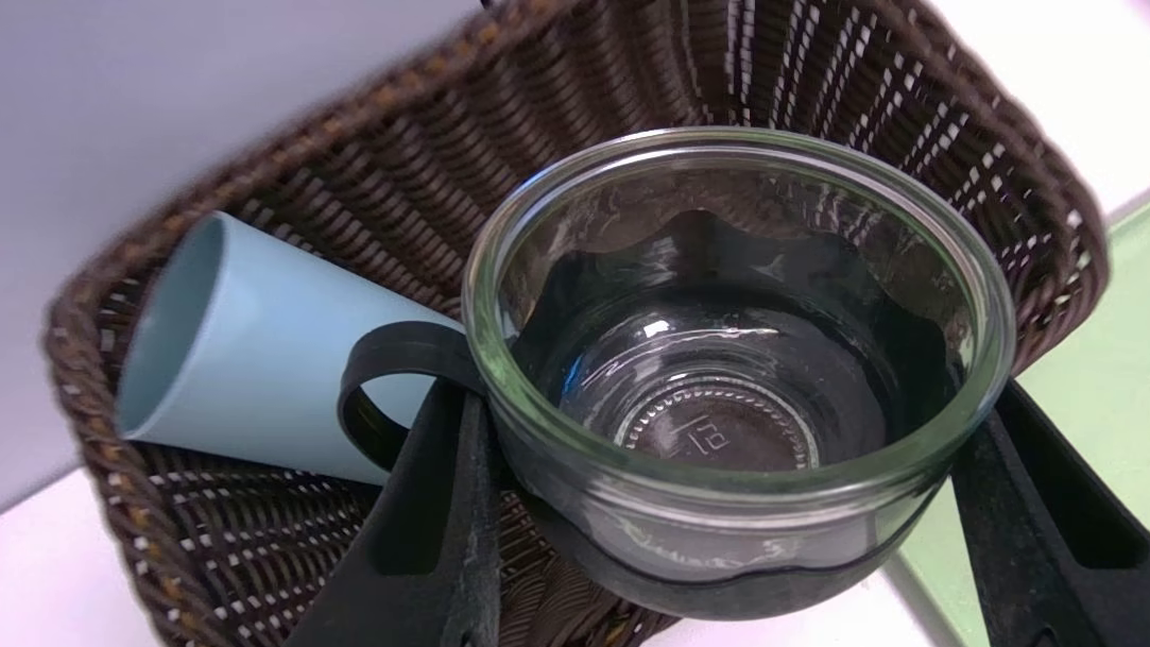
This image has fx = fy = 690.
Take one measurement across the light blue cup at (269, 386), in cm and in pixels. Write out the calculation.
Real size ≈ 6.8 cm
Edge pixels: (236, 458), (327, 262)
Apparent size = √((327 − 236)² + (458 − 262)²) = 216 px
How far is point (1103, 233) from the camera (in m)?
0.203
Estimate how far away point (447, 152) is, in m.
0.255
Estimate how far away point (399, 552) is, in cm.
8.3
